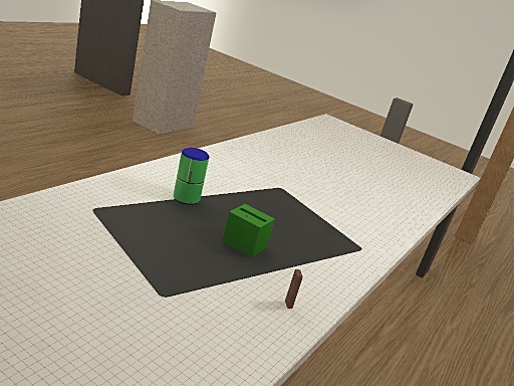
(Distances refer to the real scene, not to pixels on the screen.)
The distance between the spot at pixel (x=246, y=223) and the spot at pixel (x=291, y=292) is 191mm.
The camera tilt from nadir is 65 degrees.
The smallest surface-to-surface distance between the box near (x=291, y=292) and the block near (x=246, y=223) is 141mm.
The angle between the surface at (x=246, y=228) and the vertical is 0 degrees.
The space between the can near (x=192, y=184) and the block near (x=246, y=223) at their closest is 137mm.
